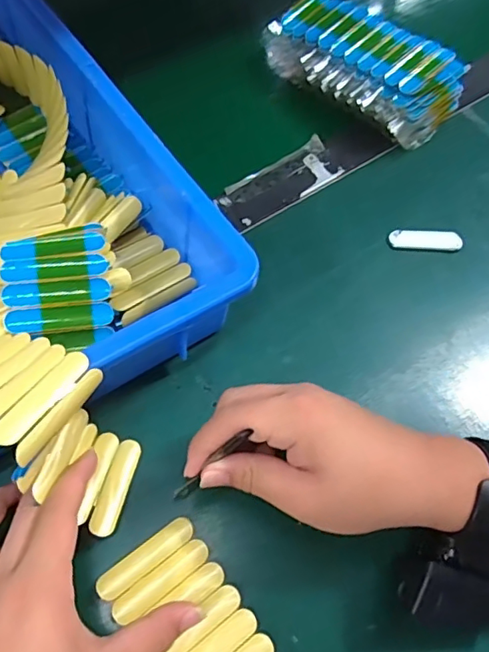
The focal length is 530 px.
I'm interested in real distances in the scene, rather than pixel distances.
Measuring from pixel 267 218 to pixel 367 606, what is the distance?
0.953 feet

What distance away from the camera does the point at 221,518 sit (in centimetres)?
32.6

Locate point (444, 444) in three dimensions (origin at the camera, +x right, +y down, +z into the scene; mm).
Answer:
(110, 65, 295)

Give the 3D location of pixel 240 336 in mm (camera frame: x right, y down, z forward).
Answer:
(-3, 7, 384)

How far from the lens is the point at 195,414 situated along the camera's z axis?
1.174ft

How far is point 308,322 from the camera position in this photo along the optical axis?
15.48 inches

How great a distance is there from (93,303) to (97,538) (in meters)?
0.140

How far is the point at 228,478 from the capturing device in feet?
0.952

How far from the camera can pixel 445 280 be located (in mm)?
438

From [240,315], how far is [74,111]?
224mm

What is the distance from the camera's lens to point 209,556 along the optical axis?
315 millimetres

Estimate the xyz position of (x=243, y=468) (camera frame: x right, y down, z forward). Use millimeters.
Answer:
(-1, 78, 290)

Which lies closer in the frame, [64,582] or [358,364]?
[64,582]

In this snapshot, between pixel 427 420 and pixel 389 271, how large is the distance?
122 millimetres

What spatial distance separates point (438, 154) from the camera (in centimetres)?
49.4

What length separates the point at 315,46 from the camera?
19.27 inches

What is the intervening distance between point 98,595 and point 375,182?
15.08 inches

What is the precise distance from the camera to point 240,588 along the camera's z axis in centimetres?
30.9

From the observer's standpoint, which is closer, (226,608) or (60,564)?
(60,564)

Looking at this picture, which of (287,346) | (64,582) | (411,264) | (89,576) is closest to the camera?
(64,582)

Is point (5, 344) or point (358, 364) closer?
point (5, 344)

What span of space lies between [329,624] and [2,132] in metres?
0.449

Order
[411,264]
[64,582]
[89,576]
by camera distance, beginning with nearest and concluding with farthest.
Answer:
[64,582] < [89,576] < [411,264]
